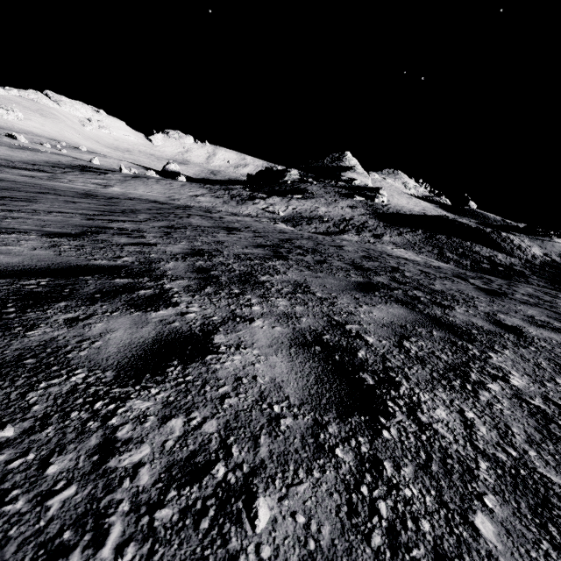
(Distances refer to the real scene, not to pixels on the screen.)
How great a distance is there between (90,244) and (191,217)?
9.22m

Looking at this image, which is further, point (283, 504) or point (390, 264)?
point (390, 264)

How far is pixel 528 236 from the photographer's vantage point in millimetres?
30641

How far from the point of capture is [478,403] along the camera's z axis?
167cm

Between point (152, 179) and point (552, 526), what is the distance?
130 ft

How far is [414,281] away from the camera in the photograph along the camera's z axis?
643 centimetres

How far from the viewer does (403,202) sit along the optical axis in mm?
55438

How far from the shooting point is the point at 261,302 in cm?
287

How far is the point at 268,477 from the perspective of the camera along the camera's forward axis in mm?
950

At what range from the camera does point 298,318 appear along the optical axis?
259cm

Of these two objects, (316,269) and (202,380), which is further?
(316,269)

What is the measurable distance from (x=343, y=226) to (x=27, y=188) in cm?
2327

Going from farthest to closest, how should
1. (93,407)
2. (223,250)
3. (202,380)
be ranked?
1. (223,250)
2. (202,380)
3. (93,407)

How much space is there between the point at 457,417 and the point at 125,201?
1857 cm

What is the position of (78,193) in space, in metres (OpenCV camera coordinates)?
(-11.39, -4.92, 15.81)

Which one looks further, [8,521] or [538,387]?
[538,387]

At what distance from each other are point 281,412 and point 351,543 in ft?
1.79

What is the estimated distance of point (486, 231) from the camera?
28.8m

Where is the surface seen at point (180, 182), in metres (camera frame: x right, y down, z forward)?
(-12.71, -12.38, 35.53)

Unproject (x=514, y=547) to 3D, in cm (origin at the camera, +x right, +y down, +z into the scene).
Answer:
(72, 82, 86)

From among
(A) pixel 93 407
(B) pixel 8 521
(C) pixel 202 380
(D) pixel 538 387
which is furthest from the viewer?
(D) pixel 538 387

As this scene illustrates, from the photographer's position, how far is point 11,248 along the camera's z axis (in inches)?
125

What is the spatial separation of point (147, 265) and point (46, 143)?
8148 cm
